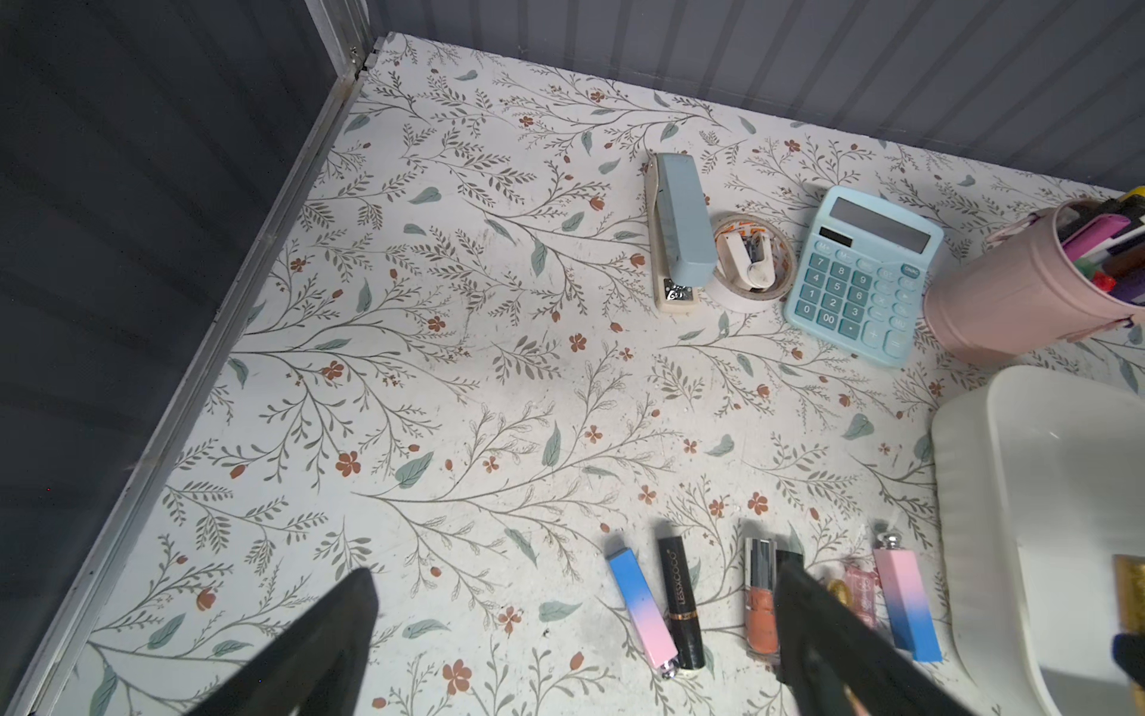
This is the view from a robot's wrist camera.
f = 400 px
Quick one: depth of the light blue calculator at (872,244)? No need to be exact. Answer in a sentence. The light blue calculator at (872,244) lies at roughly 40 centimetres from the camera.
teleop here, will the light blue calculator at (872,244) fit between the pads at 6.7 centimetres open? no
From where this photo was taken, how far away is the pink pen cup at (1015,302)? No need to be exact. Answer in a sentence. The range from the camera to the pink pen cup at (1015,302) is 33 centimetres.
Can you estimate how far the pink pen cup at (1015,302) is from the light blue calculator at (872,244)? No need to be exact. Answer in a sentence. The segment joining the light blue calculator at (872,244) and the pink pen cup at (1015,302) has a length of 11 centimetres.
